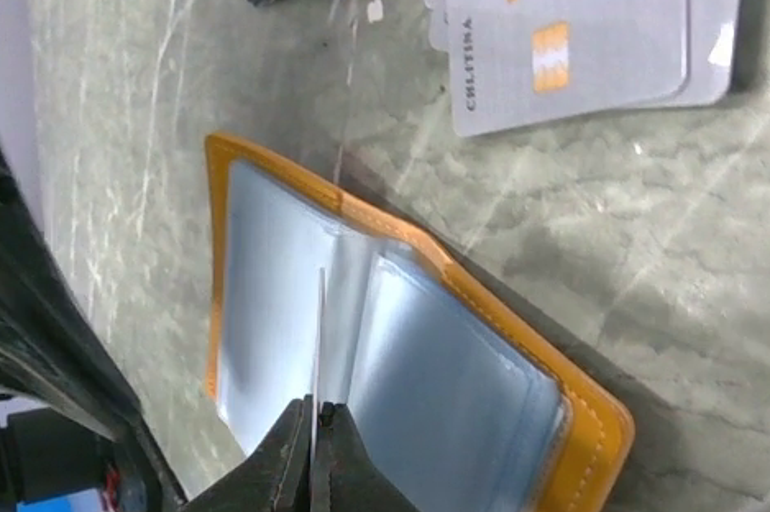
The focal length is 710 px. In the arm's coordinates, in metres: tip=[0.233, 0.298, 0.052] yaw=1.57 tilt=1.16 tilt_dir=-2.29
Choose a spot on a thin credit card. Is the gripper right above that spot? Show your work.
Thin credit card: pixel (567, 2)
Where the gripper would land: (404, 399)
Error right in the picture ≈ 0.029 m
Error up in the picture ≈ 0.079 m
Picture right, in the arm's axes = (cos(yaw), sin(yaw)) = (cos(1.57), sin(1.57)) = (0.001, 1.000)
Picture up, in the arm's axes = (-sin(yaw), cos(yaw)) = (-1.000, 0.001)
Move = error right × picture right + error up × picture up = 0.029 × (0.001, 1.000) + 0.079 × (-1.000, 0.001) = (-0.079, 0.029) m
Goal = tip + move = (0.233, 0.298) + (-0.079, 0.029) = (0.154, 0.327) m
Length of the move = √((-0.079)² + 0.029²) = 0.084 m
Lined up (within 0.02 m)? 0.084 ≥ 0.02, so no
